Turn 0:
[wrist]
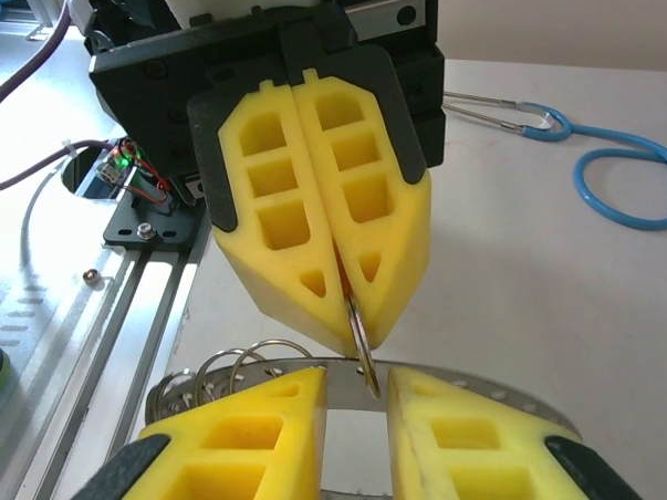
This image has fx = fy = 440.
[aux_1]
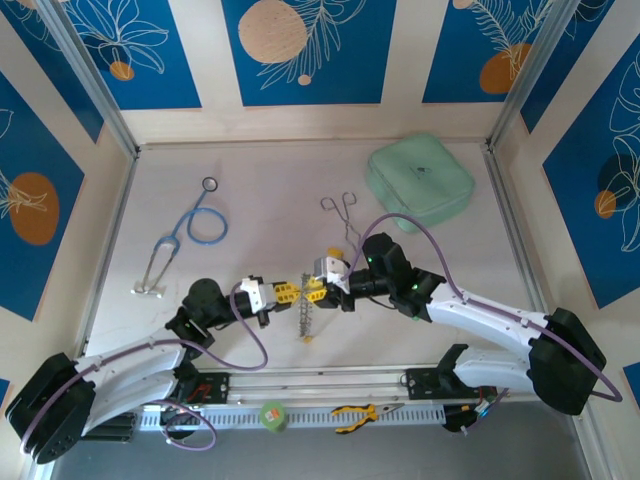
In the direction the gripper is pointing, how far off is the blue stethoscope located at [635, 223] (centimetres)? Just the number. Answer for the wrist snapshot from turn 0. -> 28.1
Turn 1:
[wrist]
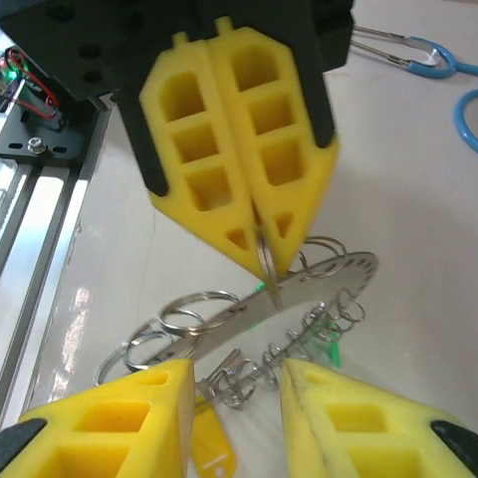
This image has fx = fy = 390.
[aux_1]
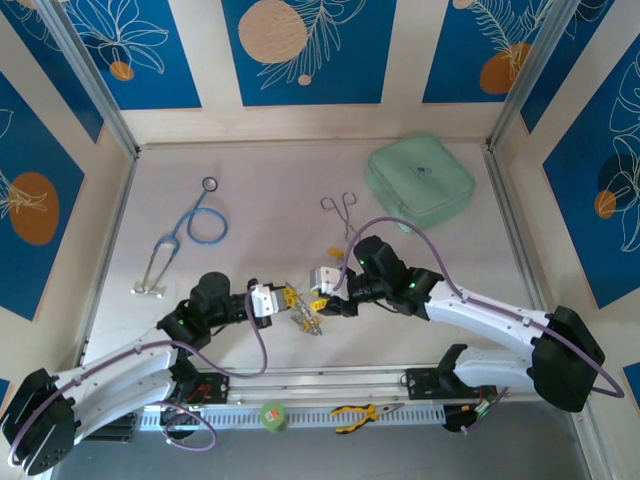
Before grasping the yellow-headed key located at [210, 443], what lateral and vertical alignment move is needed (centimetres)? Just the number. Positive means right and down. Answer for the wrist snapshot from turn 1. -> -1.5, 12.8
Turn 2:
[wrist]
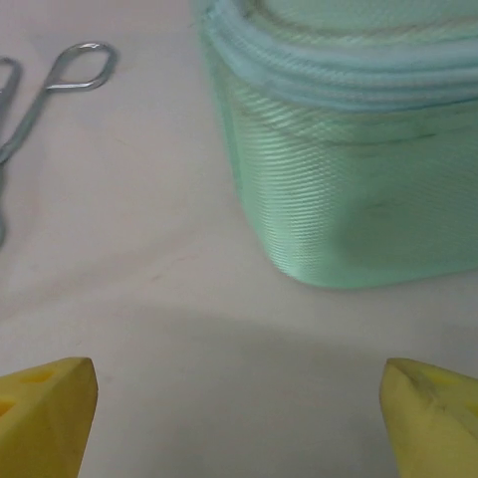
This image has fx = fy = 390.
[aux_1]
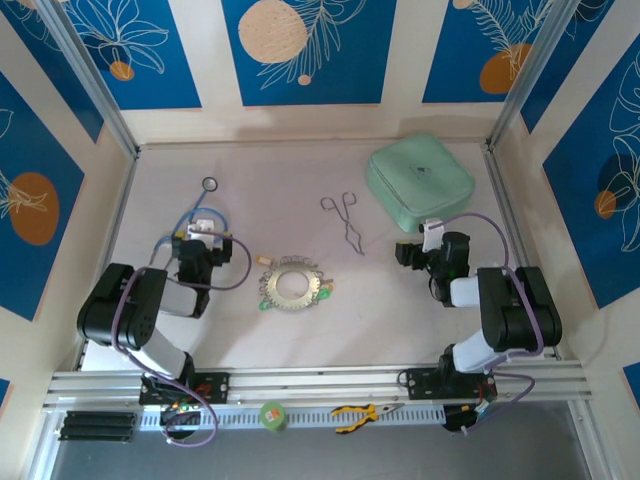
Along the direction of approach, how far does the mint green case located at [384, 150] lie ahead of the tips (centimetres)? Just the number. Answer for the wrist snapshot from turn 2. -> 1.5
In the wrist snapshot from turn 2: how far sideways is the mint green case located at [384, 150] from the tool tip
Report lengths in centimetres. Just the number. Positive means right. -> 3.1
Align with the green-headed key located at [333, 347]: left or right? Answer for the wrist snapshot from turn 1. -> right
